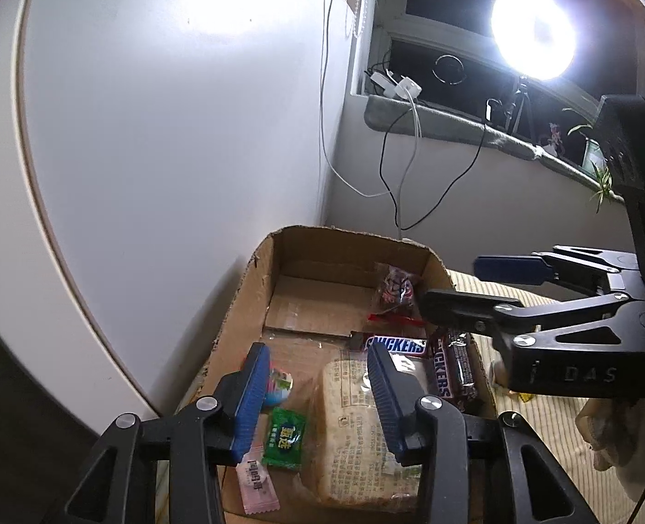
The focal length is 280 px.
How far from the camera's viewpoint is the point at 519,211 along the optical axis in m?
0.57

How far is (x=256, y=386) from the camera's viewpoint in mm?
89

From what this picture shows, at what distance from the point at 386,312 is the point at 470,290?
15.5 centimetres

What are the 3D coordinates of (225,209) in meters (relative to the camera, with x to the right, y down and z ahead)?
(-0.075, -0.042, 0.209)

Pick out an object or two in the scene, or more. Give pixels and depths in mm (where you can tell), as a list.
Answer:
- black cable [446, 192]
- small green plant [598, 179]
- grey window ledge [452, 126]
- small tripod [518, 103]: 532 mm
- white cable [418, 129]
- plain white wall [163, 156]: 124 mm

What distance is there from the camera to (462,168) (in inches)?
22.08

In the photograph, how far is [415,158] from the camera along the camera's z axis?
58.0cm

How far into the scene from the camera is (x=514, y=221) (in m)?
0.58

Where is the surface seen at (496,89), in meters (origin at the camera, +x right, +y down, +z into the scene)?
(0.936, -0.945, 1.092)

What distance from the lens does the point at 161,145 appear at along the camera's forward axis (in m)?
0.12

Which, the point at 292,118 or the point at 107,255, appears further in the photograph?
the point at 292,118

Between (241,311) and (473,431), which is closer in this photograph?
(473,431)

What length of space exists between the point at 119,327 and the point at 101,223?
55mm

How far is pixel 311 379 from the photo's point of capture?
0.21 m

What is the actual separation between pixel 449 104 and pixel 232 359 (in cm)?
165.8

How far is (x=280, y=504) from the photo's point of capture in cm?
12.0

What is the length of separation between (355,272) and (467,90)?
1.54 meters

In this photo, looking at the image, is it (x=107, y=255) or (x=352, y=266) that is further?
(x=352, y=266)
